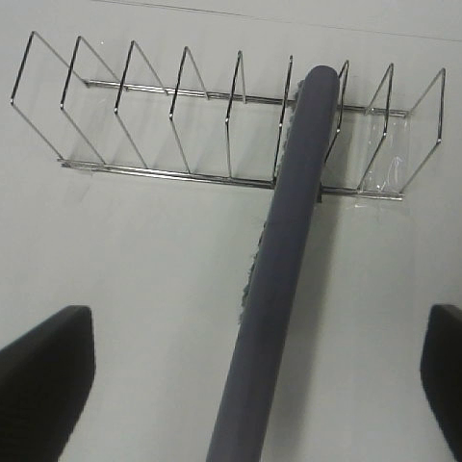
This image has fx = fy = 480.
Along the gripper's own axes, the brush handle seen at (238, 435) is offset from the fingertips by 9 mm left, 127 mm down and 95 mm forward.
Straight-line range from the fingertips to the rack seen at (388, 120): 355 mm.
